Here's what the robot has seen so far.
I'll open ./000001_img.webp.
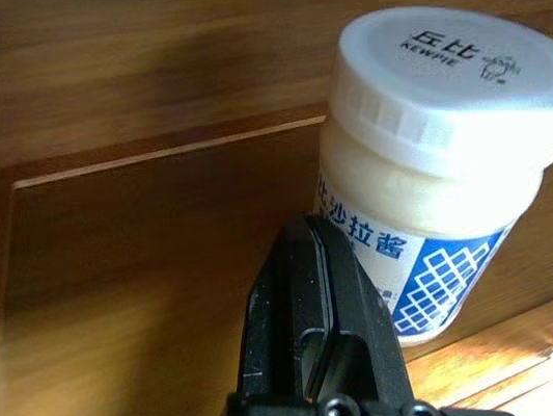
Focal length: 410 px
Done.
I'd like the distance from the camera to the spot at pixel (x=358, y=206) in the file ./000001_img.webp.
96 mm

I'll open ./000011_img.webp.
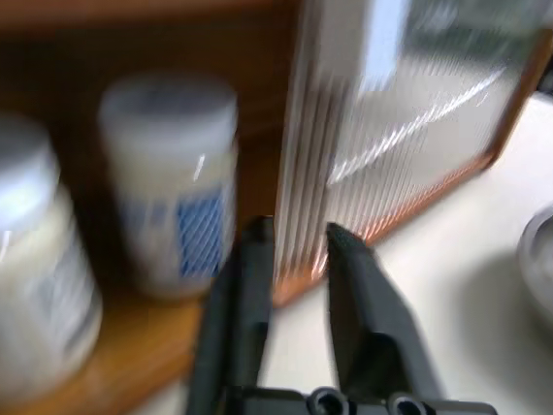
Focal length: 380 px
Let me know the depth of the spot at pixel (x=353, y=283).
83 mm

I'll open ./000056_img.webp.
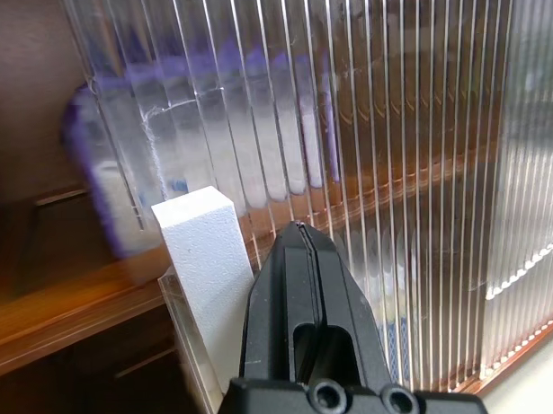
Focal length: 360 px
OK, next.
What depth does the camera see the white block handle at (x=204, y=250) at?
86 mm

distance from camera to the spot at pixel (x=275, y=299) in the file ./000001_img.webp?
78 mm

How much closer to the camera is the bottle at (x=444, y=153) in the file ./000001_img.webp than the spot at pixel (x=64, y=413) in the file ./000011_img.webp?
55 mm

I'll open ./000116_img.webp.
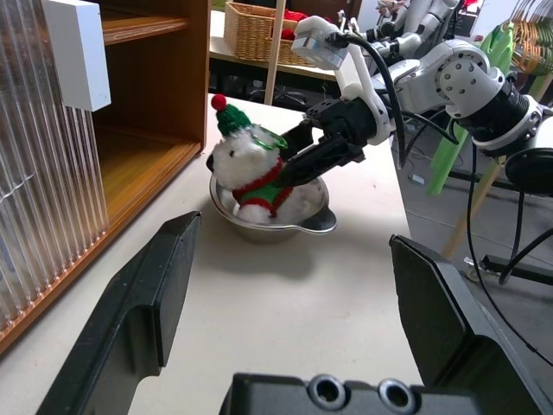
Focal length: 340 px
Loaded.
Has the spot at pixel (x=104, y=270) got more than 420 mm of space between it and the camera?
no

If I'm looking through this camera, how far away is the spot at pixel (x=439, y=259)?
87 mm

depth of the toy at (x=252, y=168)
306 mm

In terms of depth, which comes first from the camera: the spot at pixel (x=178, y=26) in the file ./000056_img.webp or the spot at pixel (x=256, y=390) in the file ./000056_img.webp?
the spot at pixel (x=256, y=390) in the file ./000056_img.webp

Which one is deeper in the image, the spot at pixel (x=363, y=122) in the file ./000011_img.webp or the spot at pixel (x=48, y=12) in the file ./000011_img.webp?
the spot at pixel (x=363, y=122) in the file ./000011_img.webp

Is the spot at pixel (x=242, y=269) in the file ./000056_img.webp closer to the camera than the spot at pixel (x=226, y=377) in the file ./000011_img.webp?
no

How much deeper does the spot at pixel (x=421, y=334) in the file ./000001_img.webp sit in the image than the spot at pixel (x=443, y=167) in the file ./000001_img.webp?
41 mm

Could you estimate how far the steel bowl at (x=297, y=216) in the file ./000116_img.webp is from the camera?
323 mm

